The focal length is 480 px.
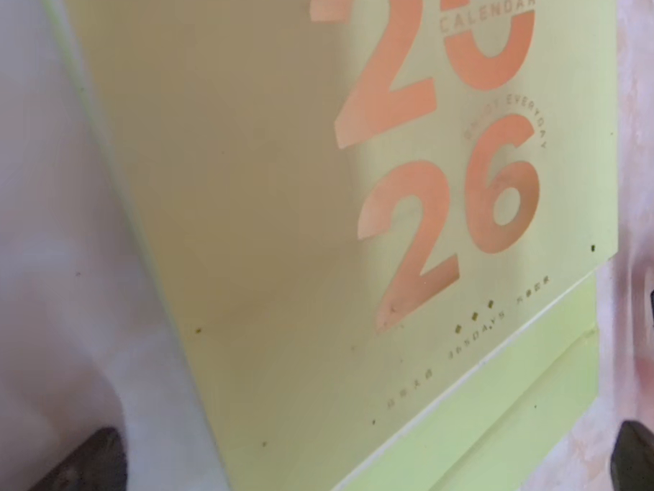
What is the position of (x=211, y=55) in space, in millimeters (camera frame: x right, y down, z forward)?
(-20, -31, 83)

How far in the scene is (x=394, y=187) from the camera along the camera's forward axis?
0.110m

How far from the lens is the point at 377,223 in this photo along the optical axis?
0.359 ft

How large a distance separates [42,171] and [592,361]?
0.705 feet

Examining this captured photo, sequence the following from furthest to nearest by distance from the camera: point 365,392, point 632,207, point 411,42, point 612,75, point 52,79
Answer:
point 632,207
point 612,75
point 365,392
point 411,42
point 52,79

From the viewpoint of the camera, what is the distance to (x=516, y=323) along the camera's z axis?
0.497 ft

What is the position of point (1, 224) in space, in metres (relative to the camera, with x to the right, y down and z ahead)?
(-0.054, -0.004, 0.086)

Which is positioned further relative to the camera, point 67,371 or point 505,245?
point 505,245

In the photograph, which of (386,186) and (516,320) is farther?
(516,320)

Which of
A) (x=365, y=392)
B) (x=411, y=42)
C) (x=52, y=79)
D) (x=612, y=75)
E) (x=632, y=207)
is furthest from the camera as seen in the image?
(x=632, y=207)

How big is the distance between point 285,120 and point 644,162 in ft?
0.614

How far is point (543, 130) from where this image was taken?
0.439ft

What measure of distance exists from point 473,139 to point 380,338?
0.171 ft

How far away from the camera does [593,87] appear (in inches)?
5.60

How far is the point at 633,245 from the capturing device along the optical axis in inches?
8.50

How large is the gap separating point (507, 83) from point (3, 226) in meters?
0.114

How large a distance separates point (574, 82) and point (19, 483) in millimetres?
161

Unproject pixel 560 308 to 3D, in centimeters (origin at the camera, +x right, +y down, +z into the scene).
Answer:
(8.8, 2.1, 18.0)

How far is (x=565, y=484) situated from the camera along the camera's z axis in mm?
240

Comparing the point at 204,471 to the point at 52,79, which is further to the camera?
the point at 204,471

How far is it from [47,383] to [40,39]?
58 millimetres

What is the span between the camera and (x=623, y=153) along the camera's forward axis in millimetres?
193

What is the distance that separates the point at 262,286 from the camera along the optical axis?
0.322ft
